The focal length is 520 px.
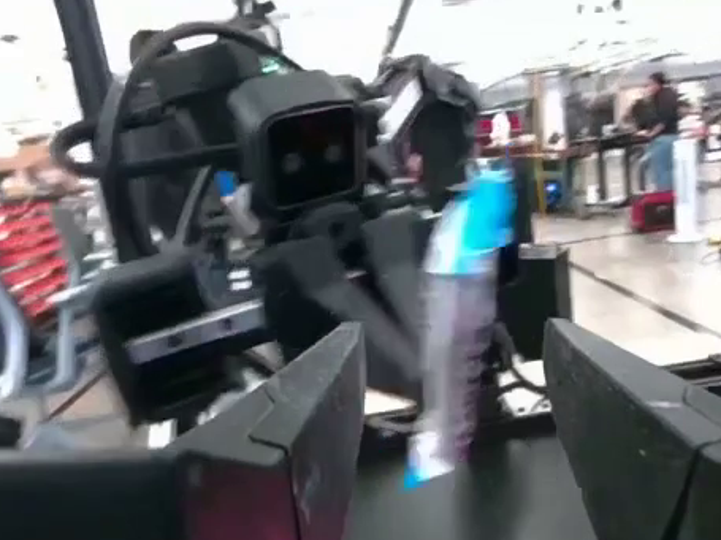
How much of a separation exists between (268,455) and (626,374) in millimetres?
55

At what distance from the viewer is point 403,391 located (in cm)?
16.1

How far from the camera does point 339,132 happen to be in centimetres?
20.9

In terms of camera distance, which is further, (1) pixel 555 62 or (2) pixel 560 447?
(1) pixel 555 62

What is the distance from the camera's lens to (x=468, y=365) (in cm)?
11.8

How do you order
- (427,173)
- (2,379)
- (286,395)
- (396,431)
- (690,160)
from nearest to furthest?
(286,395) → (427,173) → (396,431) → (2,379) → (690,160)

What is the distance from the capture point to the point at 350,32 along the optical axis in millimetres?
4842

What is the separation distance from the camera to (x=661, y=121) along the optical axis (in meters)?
4.837

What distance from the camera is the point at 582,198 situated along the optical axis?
5.354 meters

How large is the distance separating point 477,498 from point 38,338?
2.323m

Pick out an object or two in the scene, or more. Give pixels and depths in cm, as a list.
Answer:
- bar [450, 312]: 11.1 cm

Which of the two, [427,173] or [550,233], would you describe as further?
[550,233]

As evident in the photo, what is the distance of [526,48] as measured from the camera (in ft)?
16.551

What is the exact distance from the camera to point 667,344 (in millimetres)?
2593

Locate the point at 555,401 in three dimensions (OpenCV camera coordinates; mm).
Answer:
(38, 25, 96)

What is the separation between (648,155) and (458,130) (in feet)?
17.395

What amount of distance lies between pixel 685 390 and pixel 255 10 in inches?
94.30

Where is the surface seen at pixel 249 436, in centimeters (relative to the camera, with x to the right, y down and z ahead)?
(-1.3, 2.0, 6.3)
